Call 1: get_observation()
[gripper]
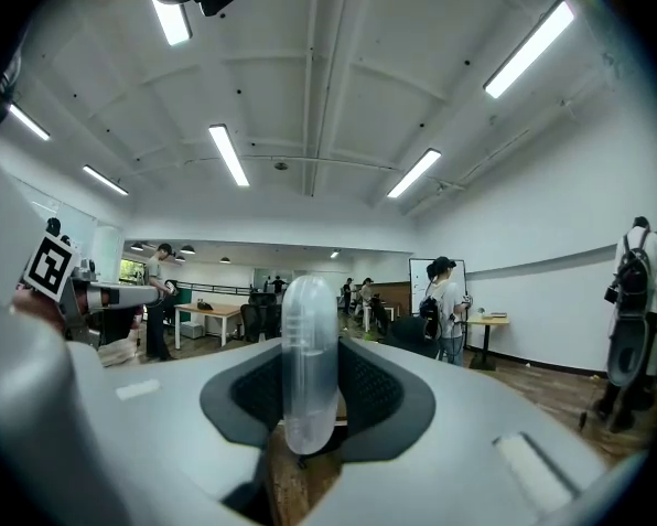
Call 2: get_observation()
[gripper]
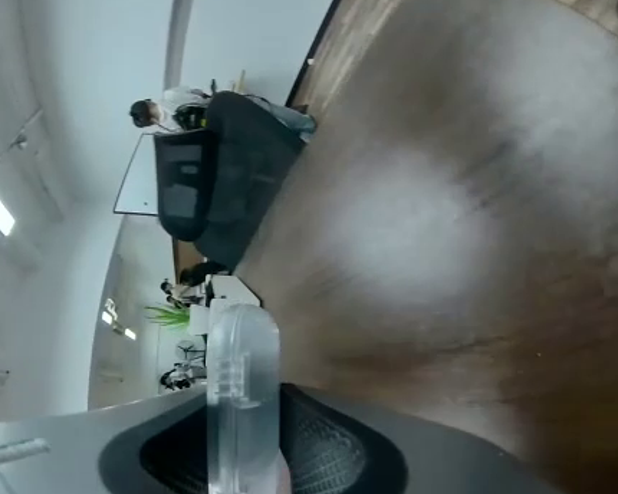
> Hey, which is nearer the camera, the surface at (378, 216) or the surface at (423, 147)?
the surface at (423, 147)
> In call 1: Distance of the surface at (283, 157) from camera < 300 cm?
yes
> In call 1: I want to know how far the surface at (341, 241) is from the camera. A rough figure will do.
~368 cm
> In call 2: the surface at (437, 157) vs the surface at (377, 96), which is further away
the surface at (377, 96)
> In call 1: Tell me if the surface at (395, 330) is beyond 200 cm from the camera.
no
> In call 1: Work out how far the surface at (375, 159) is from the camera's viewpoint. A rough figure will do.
~258 cm
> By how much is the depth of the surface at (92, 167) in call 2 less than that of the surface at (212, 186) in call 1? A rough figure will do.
129 cm
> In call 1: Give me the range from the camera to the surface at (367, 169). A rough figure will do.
~287 cm
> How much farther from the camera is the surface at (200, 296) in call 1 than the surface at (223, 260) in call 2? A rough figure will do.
234 cm
